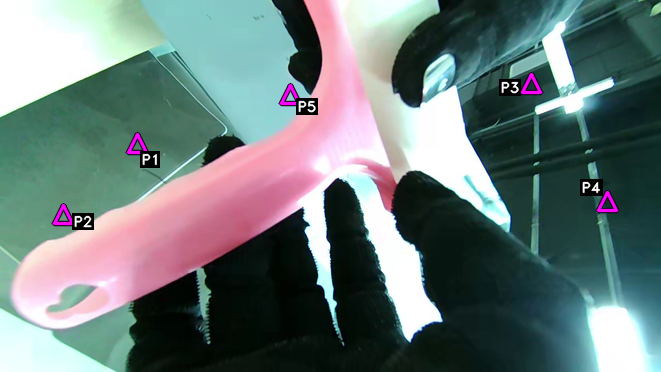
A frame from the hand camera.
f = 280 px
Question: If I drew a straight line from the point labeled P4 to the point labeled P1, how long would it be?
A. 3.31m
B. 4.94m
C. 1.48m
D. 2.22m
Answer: A

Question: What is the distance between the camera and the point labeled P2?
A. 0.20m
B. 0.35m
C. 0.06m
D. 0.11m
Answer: B

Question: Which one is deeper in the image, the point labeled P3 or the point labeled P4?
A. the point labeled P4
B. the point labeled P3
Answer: B

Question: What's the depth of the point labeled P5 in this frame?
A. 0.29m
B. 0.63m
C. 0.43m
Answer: A

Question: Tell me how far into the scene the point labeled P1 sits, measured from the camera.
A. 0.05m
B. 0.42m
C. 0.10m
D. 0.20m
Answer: B

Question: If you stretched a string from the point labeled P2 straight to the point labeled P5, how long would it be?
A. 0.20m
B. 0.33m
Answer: B

